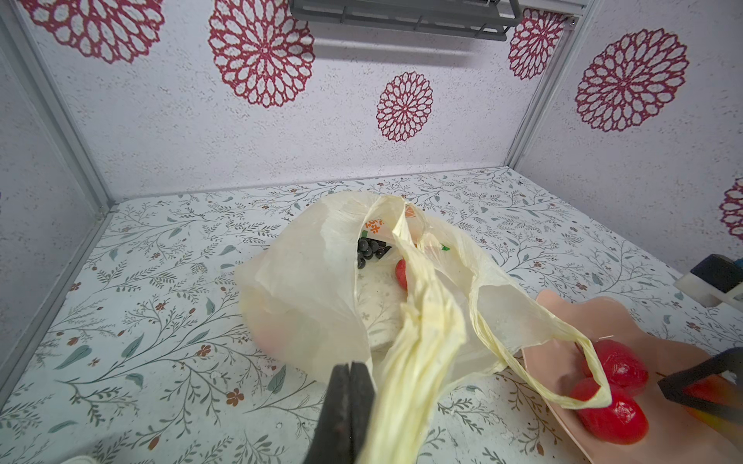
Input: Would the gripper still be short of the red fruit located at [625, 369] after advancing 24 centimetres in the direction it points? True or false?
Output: False.
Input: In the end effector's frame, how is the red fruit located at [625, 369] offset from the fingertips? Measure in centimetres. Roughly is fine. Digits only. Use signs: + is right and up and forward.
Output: [+33, -20, +15]
